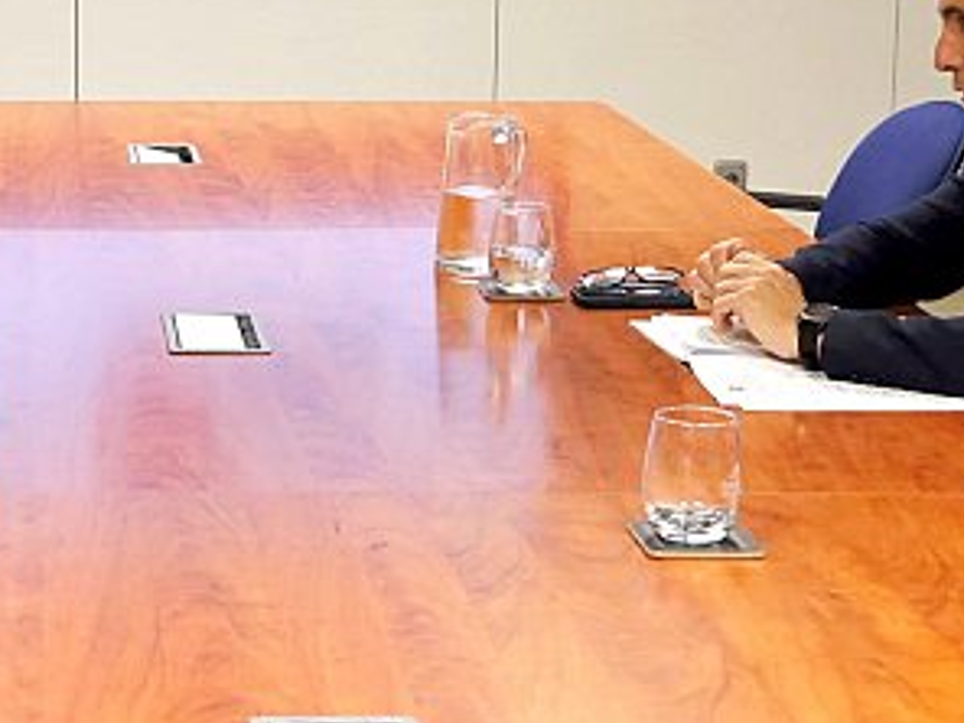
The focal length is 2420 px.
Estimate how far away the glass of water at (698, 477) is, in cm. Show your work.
Edges: (691, 405), (691, 549)
Real size ~ 13.3 cm
Size in the image = 549 - 405 = 144 px
Distance from the camera = focal length * real size / size in the image = 2420 * 13.3 / 144 = 223.5 cm
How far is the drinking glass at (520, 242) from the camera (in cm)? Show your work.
Edges: (520, 196), (520, 301)
Real size ~ 14.1 cm
Size in the image = 301 - 196 = 105 px
Distance from the camera = focal length * real size / size in the image = 2420 * 14.1 / 105 = 325.0 cm
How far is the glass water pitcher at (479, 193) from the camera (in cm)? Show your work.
Edges: (488, 111), (473, 281)
Real size ~ 24.4 cm
Size in the image = sqrt((488 - 473)**2 + (281 - 111)**2) = 171 px
Distance from the camera = focal length * real size / size in the image = 2420 * 24.4 / 171 = 345.3 cm
